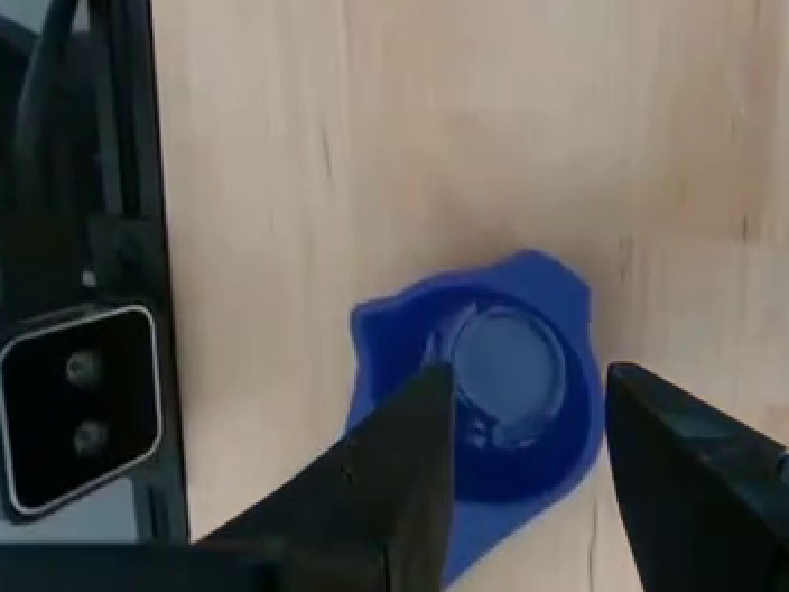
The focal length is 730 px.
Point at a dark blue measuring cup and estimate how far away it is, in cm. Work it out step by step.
Location: (492, 319)
Endpoints: (420, 281), (555, 498)
Apparent span = sqrt((555 - 420)^2 + (498 - 281)^2) = 256 px
True span: about 5.2 cm
Depth = focal length * true span / apparent span = 730 * 5.2 / 256 = 14.8 cm
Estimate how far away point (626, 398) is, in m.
0.10
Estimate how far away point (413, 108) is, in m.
0.16
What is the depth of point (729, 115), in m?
0.14
